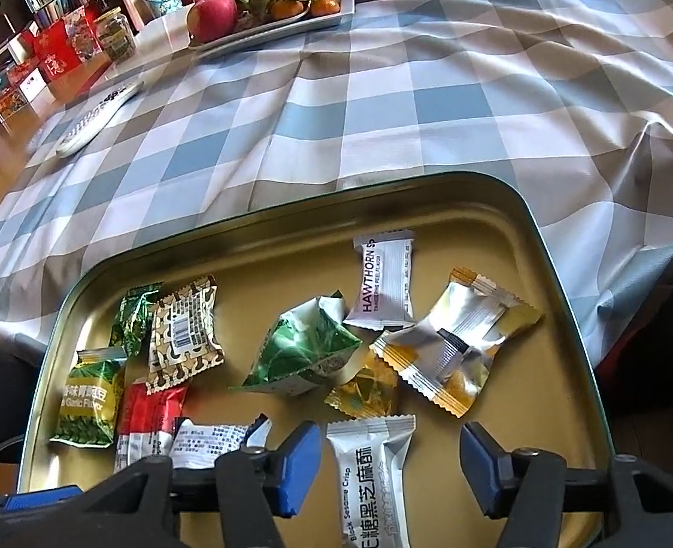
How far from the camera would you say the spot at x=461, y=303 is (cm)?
About 20.8 cm.
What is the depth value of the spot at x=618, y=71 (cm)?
32.6 cm, roughly.
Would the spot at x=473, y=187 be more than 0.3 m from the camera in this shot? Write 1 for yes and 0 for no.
0
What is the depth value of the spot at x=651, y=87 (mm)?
301 mm from the camera.
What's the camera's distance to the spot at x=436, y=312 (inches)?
It's roughly 8.0 in from the lens.
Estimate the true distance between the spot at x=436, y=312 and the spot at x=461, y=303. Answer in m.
Close to 0.015 m.
